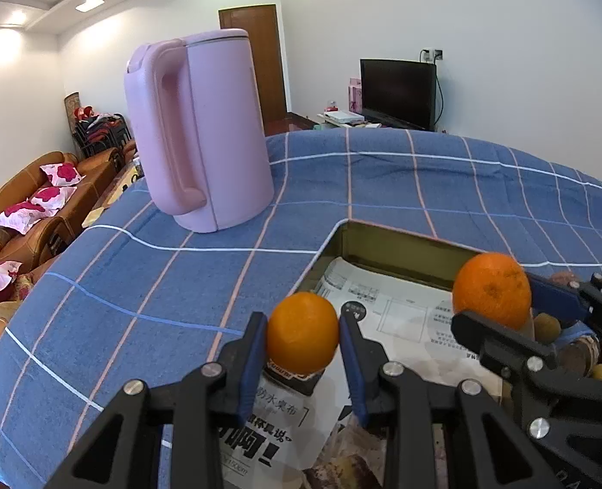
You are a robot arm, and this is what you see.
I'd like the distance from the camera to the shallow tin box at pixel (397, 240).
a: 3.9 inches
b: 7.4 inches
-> b
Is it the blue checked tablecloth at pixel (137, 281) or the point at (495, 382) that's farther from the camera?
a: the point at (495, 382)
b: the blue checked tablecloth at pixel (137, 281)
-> b
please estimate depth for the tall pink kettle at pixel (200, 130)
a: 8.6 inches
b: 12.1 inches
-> a
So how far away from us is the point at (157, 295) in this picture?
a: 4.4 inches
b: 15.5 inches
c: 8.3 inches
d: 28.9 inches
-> c
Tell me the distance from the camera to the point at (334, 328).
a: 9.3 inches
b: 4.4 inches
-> b
